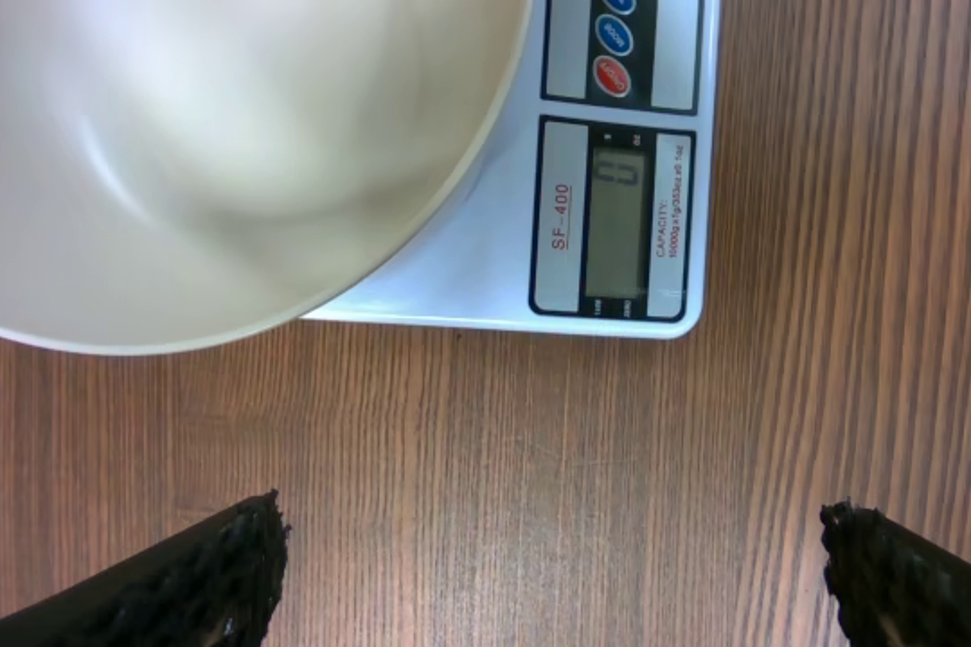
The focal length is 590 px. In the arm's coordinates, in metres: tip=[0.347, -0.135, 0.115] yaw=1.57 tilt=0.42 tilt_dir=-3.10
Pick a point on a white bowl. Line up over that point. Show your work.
White bowl: at (238, 137)
Going straight down, the gripper lands at: (573, 403)
Offset right in the image ~ -0.103 m
Offset up in the image ~ 0.088 m
Image right, in the arm's axes = (cos(yaw), sin(yaw)) = (cos(1.57), sin(1.57)) = (0.001, 1.000)
Image up, in the arm's axes = (-sin(yaw), cos(yaw)) = (-1.000, 0.001)
Move = offset right * image right + offset up * image up = -0.103 * (0.001, 1.000) + 0.088 * (-1.000, 0.001) = (-0.088, -0.103) m
New position = tip + move = (0.347, -0.135) + (-0.088, -0.103) = (0.259, -0.238) m
Length of the move = sqrt((-0.088)**2 + (-0.103)**2) = 0.135 m
Lined up to begin with (within 0.02 m)? 0.135 >= 0.02, so no
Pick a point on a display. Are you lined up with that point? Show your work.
Display: at (614, 272)
Going straight down, the gripper lands at: (573, 403)
Offset right in the image ~ 0.014 m
Offset up in the image ~ 0.049 m
Image right, in the arm's axes = (cos(yaw), sin(yaw)) = (cos(1.57), sin(1.57)) = (0.001, 1.000)
Image up, in the arm's axes = (-sin(yaw), cos(yaw)) = (-1.000, 0.001)
Move = offset right * image right + offset up * image up = 0.014 * (0.001, 1.000) + 0.049 * (-1.000, 0.001) = (-0.049, 0.014) m
New position = tip + move = (0.347, -0.135) + (-0.049, 0.014) = (0.298, -0.121) m
Length of the move = sqrt((-0.049)**2 + 0.014**2) = 0.051 m
Lined up (within 0.02 m)? 0.051 >= 0.02, so no
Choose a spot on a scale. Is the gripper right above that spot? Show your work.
Scale: at (561, 245)
Going straight down, the gripper lands at: (573, 403)
Offset right in the image ~ -0.004 m
Offset up in the image ~ 0.058 m
Image right, in the arm's axes = (cos(yaw), sin(yaw)) = (cos(1.57), sin(1.57)) = (0.001, 1.000)
Image up, in the arm's axes = (-sin(yaw), cos(yaw)) = (-1.000, 0.001)
Move = offset right * image right + offset up * image up = -0.004 * (0.001, 1.000) + 0.058 * (-1.000, 0.001) = (-0.058, -0.004) m
New position = tip + move = (0.347, -0.135) + (-0.058, -0.004) = (0.289, -0.139) m
Length of the move = sqrt((-0.058)**2 + (-0.004)**2) = 0.058 m
Lined up (within 0.02 m)? 0.058 >= 0.02, so no
